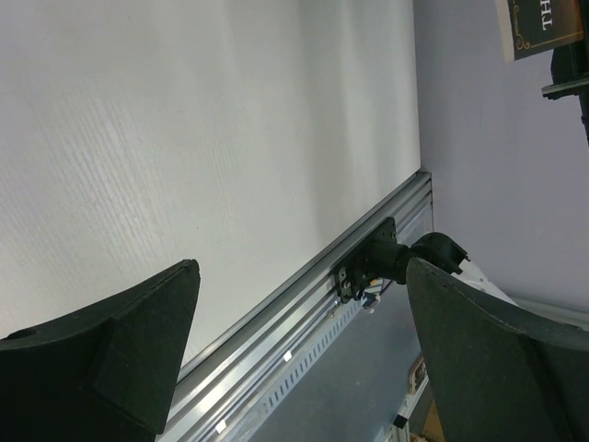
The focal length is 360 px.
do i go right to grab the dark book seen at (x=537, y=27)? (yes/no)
yes
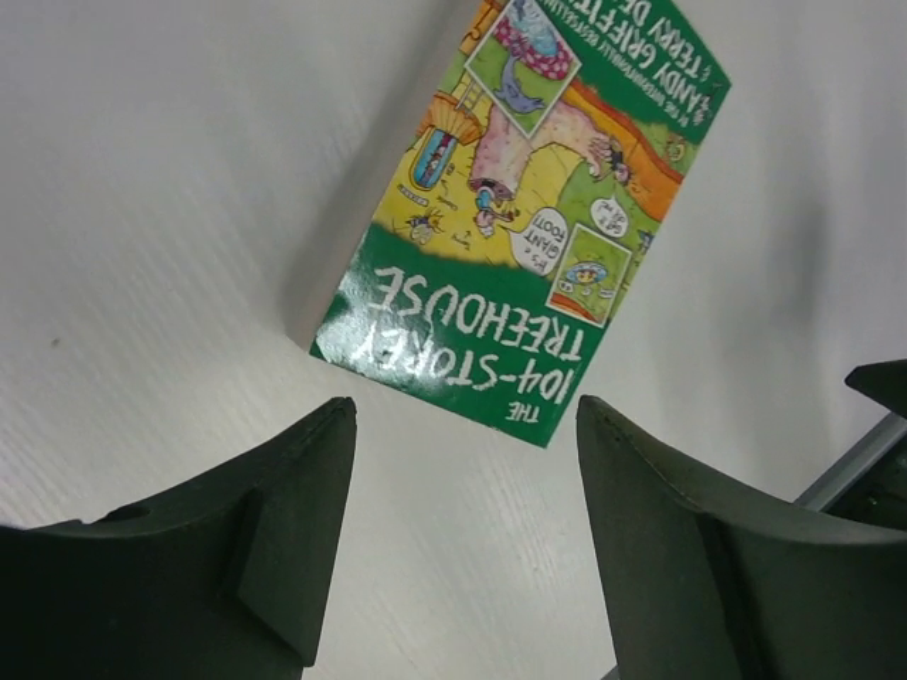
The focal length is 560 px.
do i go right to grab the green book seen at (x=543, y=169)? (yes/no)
yes
